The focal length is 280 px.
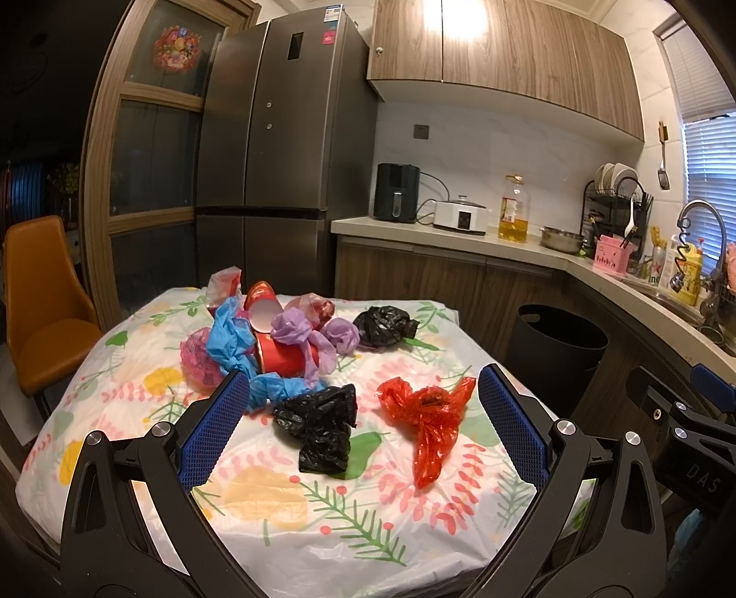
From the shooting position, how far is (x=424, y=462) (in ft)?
0.81

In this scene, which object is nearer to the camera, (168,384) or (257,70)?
(168,384)

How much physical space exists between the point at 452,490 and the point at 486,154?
1594 millimetres

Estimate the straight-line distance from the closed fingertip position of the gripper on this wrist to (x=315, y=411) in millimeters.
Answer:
144

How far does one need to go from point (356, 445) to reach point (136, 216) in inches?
49.14

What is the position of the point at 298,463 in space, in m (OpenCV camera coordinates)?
(-0.067, 0.171, 0.237)

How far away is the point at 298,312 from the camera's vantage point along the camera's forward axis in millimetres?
372

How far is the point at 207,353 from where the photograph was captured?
0.29m

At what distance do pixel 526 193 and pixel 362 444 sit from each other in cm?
136.7

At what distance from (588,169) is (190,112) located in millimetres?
2234

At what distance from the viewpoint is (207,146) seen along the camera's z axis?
40.96 inches

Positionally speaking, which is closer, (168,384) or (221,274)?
(168,384)

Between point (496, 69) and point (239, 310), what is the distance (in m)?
1.43

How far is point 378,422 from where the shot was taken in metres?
0.32

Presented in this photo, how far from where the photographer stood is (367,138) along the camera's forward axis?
4.360 feet

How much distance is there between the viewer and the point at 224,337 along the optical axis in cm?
29.6

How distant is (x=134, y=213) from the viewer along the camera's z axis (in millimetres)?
864

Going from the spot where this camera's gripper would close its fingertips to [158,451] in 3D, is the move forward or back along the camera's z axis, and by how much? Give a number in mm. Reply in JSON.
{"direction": "back", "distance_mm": 78}

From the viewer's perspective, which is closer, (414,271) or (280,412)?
(280,412)

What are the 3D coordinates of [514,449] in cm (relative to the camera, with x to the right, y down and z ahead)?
(4.8, 5.0, 7.0)

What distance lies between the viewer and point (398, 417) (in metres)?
0.31

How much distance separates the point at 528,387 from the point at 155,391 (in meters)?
0.61

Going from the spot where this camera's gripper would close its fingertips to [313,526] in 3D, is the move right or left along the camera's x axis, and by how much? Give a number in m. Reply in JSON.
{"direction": "left", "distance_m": 0.044}

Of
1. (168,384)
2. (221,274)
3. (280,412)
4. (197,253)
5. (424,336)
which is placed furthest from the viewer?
(197,253)

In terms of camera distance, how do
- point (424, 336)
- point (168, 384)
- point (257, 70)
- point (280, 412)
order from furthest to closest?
point (257, 70) > point (424, 336) > point (168, 384) > point (280, 412)

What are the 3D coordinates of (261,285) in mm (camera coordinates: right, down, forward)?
(-166, -12, 426)

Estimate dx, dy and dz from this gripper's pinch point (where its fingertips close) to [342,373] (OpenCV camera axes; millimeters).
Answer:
(-34, 83, 268)
